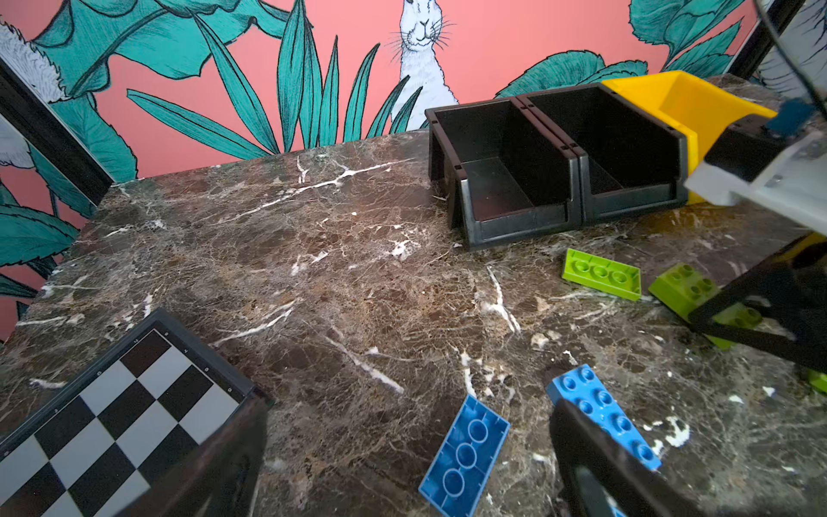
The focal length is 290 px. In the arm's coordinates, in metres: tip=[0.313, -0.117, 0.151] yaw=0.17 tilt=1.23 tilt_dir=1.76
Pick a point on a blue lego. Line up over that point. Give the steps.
Blue lego: pixel (458, 474)
Spot straight below the gripper: (412, 485)
Gap right in the picture ≈ 0.029 m
Gap up in the picture ≈ 0.002 m
Picture right, in the arm's axes = (cos(yaw), sin(yaw)) = (cos(0.17), sin(0.17)) = (0.986, 0.169)
Picture up, in the arm's axes = (-sin(yaw), cos(yaw)) = (-0.169, 0.986)
Move = gap right × picture right + gap up × picture up = 0.029 × (0.986, 0.169) + 0.002 × (-0.169, 0.986) = (0.028, 0.007) m
New position = tip + move = (0.313, -0.117) + (0.028, 0.007) = (0.341, -0.110) m
Length of the move = √(0.028² + 0.007²) = 0.029 m
Lined up already (within 0.02 m)? 0.029 ≥ 0.02, so no
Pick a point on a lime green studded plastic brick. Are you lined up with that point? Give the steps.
Lime green studded plastic brick: pixel (607, 275)
Spot straight below the gripper: (412, 485)
Gap right in the picture ≈ 0.190 m
Gap up in the picture ≈ 0.145 m
Picture right, in the arm's axes = (cos(yaw), sin(yaw)) = (cos(0.17), sin(0.17)) = (0.986, 0.169)
Picture up, in the arm's axes = (-sin(yaw), cos(yaw)) = (-0.169, 0.986)
Move = gap right × picture right + gap up × picture up = 0.190 × (0.986, 0.169) + 0.145 × (-0.169, 0.986) = (0.163, 0.175) m
New position = tip + move = (0.313, -0.117) + (0.163, 0.175) = (0.476, 0.058) m
Length of the move = √(0.163² + 0.175²) = 0.239 m
Lined up (within 0.02 m)? 0.239 ≥ 0.02, so no
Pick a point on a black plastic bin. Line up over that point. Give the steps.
Black plastic bin: pixel (506, 167)
Spot straight below the gripper: (412, 485)
Gap right in the picture ≈ 0.140 m
Gap up in the picture ≈ 0.327 m
Picture right, in the arm's axes = (cos(yaw), sin(yaw)) = (cos(0.17), sin(0.17)) = (0.986, 0.169)
Picture up, in the arm's axes = (-sin(yaw), cos(yaw)) = (-0.169, 0.986)
Move = gap right × picture right + gap up × picture up = 0.140 × (0.986, 0.169) + 0.327 × (-0.169, 0.986) = (0.083, 0.346) m
New position = tip + move = (0.313, -0.117) + (0.083, 0.346) = (0.396, 0.229) m
Length of the move = √(0.083² + 0.346²) = 0.356 m
Lined up already (within 0.02 m)? 0.356 ≥ 0.02, so no
